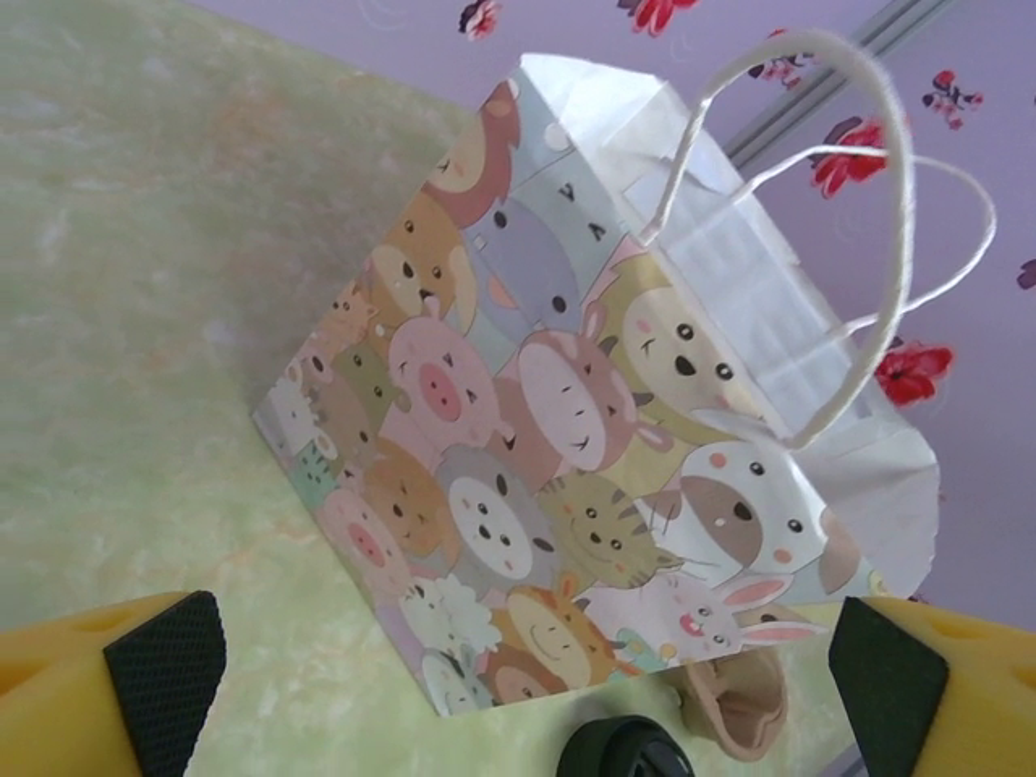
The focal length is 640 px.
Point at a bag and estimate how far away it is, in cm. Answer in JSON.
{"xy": [530, 424], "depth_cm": 24.2}
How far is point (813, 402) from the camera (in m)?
0.296
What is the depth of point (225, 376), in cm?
38.2
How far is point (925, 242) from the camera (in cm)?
71.8
